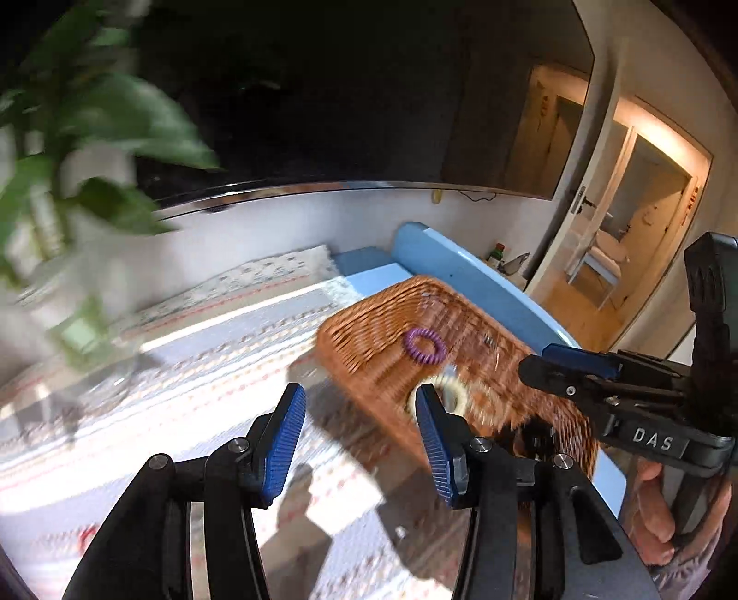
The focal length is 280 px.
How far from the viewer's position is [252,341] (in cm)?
29.2

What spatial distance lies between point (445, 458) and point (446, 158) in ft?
1.076

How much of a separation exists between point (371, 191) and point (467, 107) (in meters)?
0.194

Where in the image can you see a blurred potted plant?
(67, 149)

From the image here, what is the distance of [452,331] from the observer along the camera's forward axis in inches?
12.84

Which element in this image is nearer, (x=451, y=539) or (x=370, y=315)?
(x=451, y=539)

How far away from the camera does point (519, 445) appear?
22.6 cm

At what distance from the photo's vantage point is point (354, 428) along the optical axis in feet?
0.811

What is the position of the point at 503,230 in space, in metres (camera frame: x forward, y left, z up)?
(0.835, -0.468, 0.284)

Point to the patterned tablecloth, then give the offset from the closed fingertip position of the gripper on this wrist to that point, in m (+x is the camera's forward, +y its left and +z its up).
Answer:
(208, 360), offset (0.132, 0.160, -0.012)

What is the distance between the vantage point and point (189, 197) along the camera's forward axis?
0.155 meters

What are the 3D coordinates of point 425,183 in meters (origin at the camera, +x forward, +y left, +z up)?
(0.303, -0.073, 0.154)

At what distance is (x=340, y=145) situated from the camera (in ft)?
0.671

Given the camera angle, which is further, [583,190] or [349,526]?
[583,190]

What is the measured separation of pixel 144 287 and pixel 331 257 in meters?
0.279

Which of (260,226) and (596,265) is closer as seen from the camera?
(260,226)

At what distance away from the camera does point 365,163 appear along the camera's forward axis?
23.3 cm

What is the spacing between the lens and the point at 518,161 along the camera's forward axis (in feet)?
1.330

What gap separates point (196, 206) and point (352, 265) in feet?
0.950
